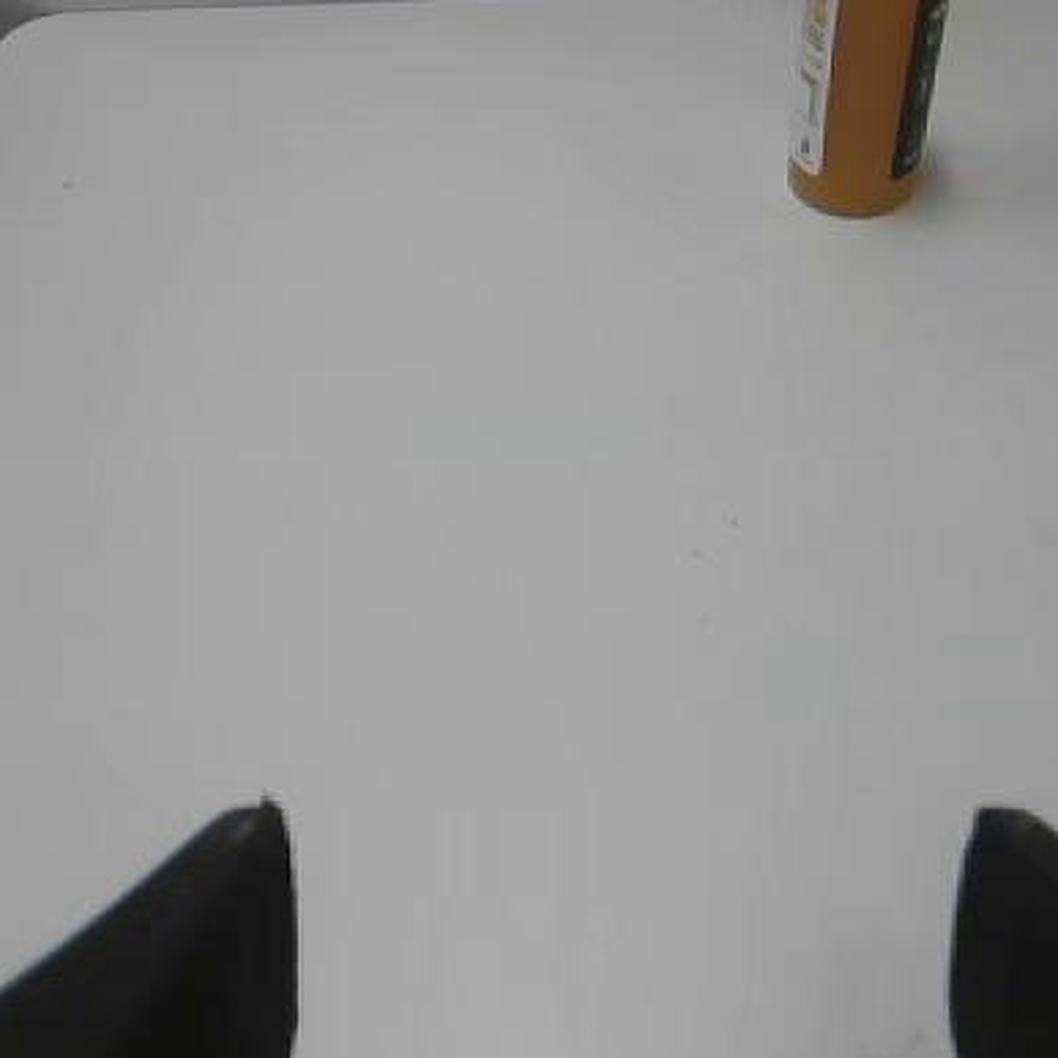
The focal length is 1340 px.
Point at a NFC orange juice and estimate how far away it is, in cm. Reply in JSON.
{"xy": [873, 69], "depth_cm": 48.7}
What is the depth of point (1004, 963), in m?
0.11
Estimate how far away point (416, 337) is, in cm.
49.0
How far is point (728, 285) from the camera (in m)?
0.51
